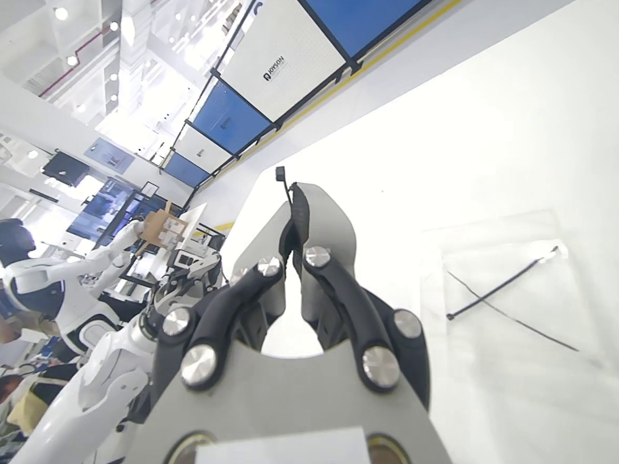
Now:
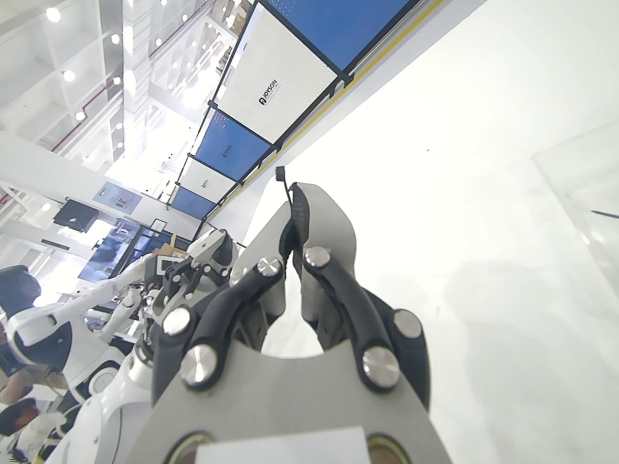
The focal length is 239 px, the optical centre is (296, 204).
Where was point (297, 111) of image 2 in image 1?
[300, 92]
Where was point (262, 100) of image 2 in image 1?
[266, 75]
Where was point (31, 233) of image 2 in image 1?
[17, 179]
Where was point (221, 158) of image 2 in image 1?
[219, 129]
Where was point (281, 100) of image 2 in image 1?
[286, 79]
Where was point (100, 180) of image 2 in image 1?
[92, 135]
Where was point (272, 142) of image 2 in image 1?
[272, 120]
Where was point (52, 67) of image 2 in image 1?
[43, 1]
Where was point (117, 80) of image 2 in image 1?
[114, 26]
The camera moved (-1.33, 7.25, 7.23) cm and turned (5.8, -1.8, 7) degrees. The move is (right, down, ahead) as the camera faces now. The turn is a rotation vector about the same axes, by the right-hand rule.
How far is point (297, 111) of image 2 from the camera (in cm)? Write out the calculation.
Match in image 1: (300, 92)
Lens distortion: small
Corrected for the turn = (300, 92) rotated by (-5.8, 1.8, -7) degrees = (295, 120)
Disparity in y = 120 - 111 = 9 px, too small to triangulate
Depth by eye ≈ 273.8 cm
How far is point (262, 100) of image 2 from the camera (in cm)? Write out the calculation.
Match in image 1: (266, 75)
Lens distortion: small
Corrected for the turn = (266, 75) rotated by (-5.8, 1.8, -7) degrees = (262, 109)
Disparity in y = 109 - 100 = 9 px, too small to triangulate
Depth by eye ≈ 270.3 cm
